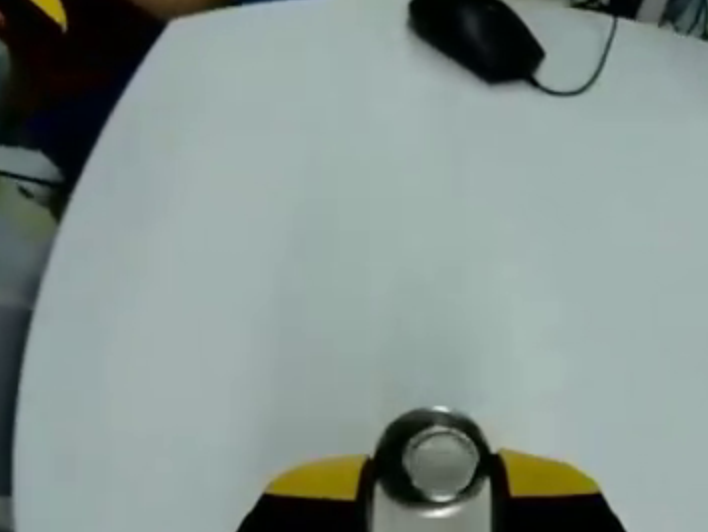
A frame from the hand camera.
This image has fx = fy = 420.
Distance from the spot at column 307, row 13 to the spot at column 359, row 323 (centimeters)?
26.7
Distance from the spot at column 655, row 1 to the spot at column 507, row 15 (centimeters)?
182.5
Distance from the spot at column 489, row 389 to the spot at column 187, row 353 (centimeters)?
13.6
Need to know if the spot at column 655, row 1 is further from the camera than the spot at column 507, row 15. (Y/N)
Y
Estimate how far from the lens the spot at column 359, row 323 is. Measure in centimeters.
18.3
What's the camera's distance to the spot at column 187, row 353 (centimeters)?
18.5
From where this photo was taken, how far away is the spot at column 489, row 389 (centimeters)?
16.3
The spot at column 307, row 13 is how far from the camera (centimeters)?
30.6
